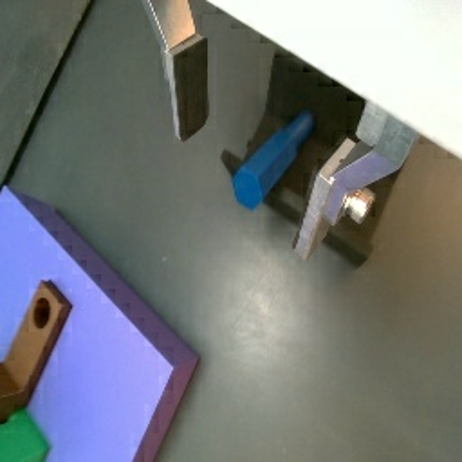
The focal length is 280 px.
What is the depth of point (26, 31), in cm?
33.8
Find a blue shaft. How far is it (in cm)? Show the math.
Pixel: (255, 179)
Endpoints: (262, 148), (286, 167)
Span in the image = √((286 − 262)² + (167 − 148)²) = 31 px
Real span ≈ 2.1 cm
Depth = focal length × real span ÷ span in the image = 280 × 2.1 ÷ 31 = 19.0 cm
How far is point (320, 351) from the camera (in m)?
0.226
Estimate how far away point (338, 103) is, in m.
0.223
